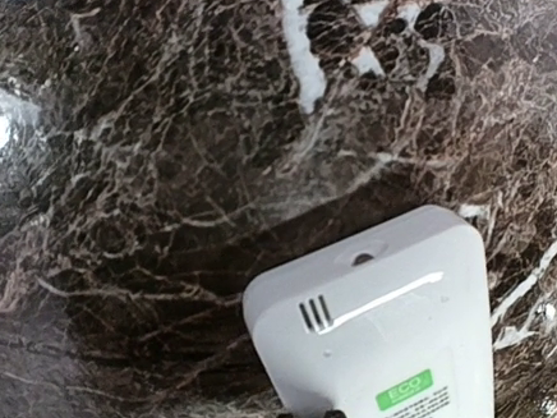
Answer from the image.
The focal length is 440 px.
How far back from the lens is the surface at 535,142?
Approximately 10.7 centimetres.
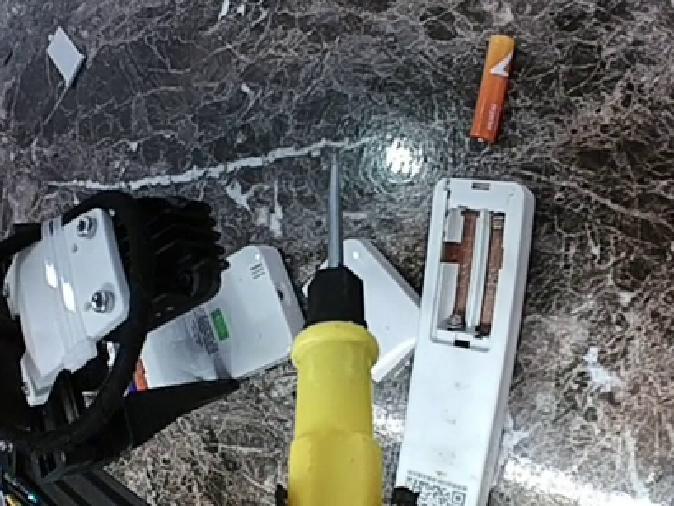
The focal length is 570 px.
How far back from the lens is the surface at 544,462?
Approximately 20.1 centimetres.
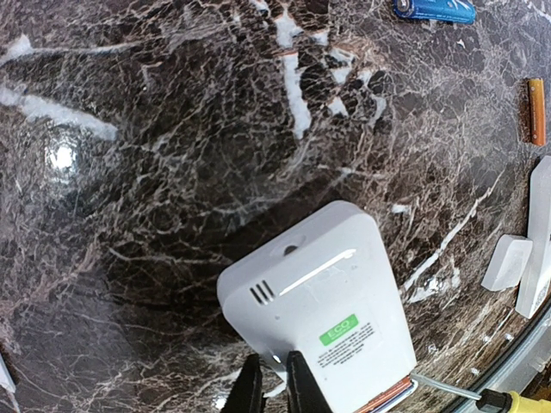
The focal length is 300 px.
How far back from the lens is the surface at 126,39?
Approximately 6.4 centimetres.
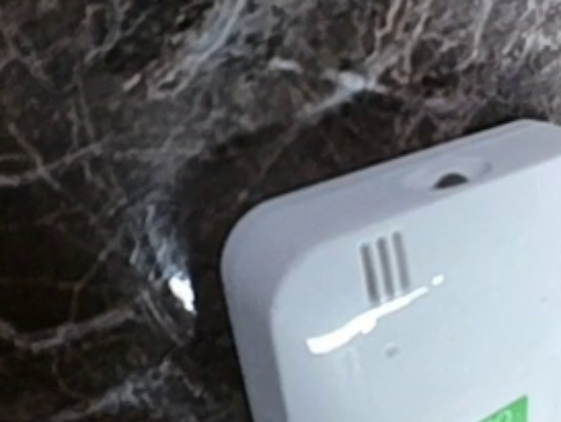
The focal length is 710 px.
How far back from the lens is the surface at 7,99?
Approximately 6.5 centimetres.
